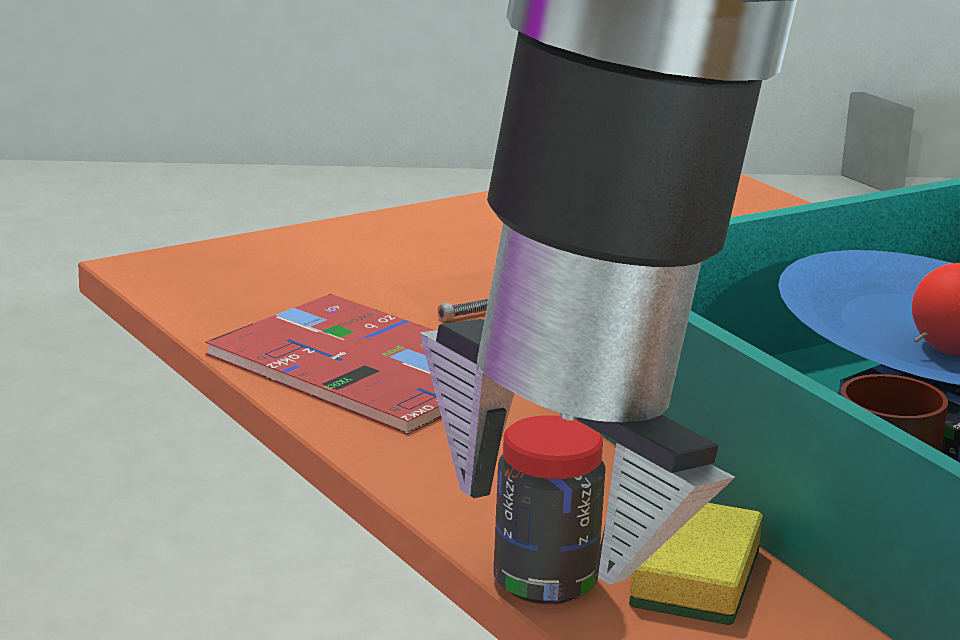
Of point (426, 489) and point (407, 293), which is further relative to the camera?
point (407, 293)

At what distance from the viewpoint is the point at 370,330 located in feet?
4.751

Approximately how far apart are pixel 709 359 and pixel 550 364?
70.3 cm

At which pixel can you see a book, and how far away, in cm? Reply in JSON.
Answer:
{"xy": [341, 359], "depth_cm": 139.4}

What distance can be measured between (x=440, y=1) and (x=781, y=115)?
0.870 metres

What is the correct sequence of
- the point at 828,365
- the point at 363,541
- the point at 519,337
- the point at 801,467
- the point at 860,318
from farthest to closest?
the point at 363,541, the point at 828,365, the point at 860,318, the point at 801,467, the point at 519,337

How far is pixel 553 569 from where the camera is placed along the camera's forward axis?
42.53 inches

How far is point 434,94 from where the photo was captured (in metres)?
4.401

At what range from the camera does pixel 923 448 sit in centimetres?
103.4

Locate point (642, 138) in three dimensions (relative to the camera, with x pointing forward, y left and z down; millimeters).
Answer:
(463, -41, -46)

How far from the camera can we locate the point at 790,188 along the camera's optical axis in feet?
14.499

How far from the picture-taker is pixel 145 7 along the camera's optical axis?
14.070 ft

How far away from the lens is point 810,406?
1103mm

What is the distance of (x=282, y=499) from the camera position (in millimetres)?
2868

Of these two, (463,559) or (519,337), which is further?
(463,559)

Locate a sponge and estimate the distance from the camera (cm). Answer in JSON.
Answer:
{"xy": [701, 566], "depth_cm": 108.7}

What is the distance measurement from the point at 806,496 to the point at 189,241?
2938 mm

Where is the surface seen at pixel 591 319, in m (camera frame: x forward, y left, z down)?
(0.485, -0.029, 0.000)

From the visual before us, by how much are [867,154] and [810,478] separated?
343.8cm
